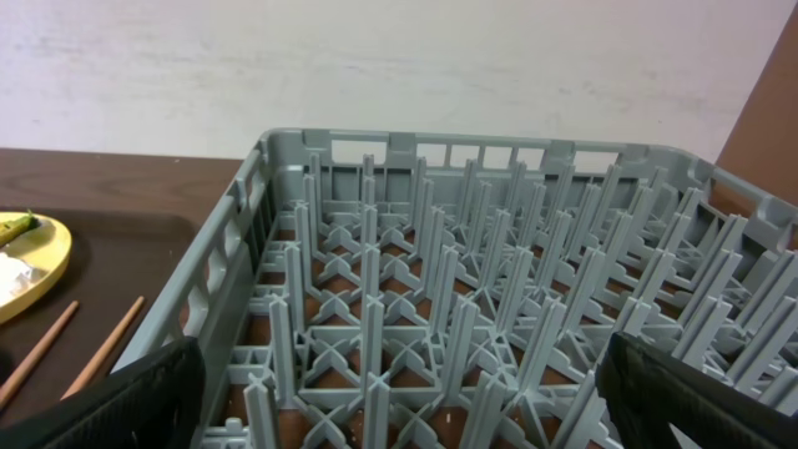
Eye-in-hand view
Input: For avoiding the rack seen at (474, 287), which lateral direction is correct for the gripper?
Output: Left
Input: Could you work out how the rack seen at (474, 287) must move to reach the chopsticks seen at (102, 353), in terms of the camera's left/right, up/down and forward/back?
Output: 28 cm to the left; 3 cm down; 8 cm back
